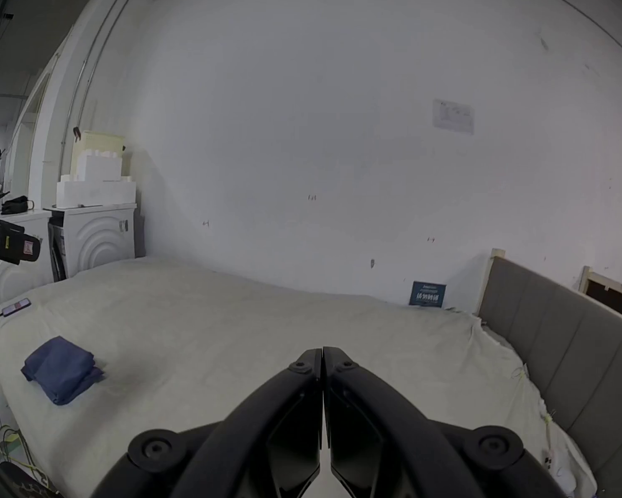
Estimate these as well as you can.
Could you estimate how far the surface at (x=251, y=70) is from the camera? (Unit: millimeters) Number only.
1124
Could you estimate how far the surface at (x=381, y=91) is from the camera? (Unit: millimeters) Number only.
987
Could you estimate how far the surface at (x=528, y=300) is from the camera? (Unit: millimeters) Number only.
562
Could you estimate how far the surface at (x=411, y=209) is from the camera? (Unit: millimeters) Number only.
1060
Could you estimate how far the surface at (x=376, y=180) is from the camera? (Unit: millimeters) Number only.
1078
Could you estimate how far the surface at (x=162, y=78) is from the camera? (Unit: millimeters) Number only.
1289
